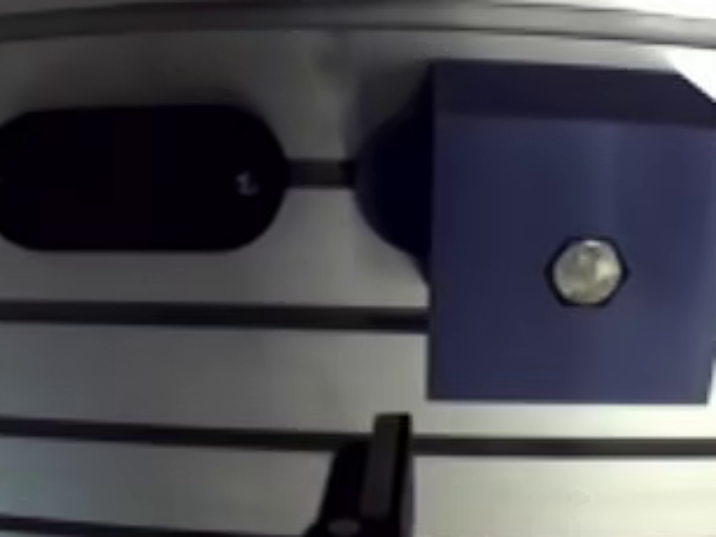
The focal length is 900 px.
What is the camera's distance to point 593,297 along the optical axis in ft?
0.69

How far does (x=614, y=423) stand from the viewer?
12.09 inches

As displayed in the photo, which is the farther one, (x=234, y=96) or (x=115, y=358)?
(x=115, y=358)

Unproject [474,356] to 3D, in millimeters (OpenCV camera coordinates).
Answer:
(29, 22, 219)

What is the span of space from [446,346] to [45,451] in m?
0.19

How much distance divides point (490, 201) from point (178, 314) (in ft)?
0.47

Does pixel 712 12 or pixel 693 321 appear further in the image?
pixel 712 12

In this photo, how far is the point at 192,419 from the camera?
0.32m

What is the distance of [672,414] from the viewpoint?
30.3 cm

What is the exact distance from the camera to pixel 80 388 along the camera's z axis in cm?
31.6

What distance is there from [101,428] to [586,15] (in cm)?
22.7

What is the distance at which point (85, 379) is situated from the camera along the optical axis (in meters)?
0.32

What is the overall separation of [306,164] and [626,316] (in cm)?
11.6

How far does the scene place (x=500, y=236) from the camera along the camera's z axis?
206mm

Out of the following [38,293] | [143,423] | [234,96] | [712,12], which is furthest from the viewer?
[143,423]

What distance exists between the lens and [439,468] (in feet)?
1.04

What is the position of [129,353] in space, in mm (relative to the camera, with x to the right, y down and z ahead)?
(-81, 29, 309)
